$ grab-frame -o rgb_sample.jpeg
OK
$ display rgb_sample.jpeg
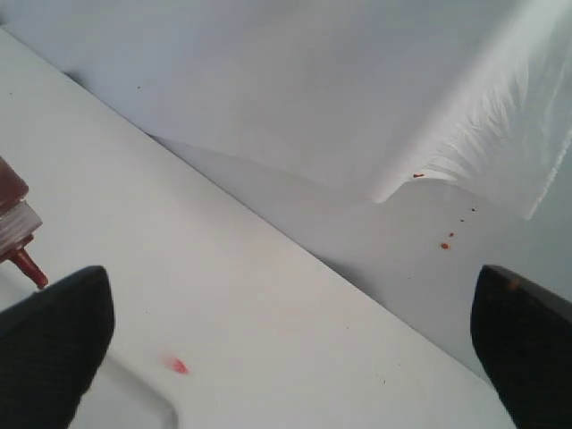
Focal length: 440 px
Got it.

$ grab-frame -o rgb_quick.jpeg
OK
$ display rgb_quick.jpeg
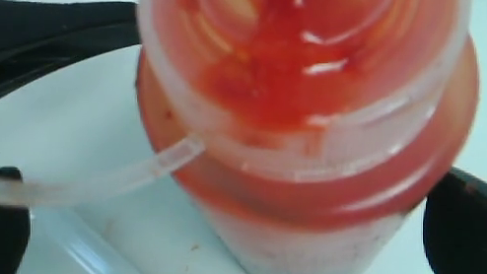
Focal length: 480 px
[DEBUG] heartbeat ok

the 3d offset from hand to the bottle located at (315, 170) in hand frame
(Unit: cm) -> 1.5 centimetres right, 3.2 centimetres up and 2.8 centimetres back, relative to the hand.
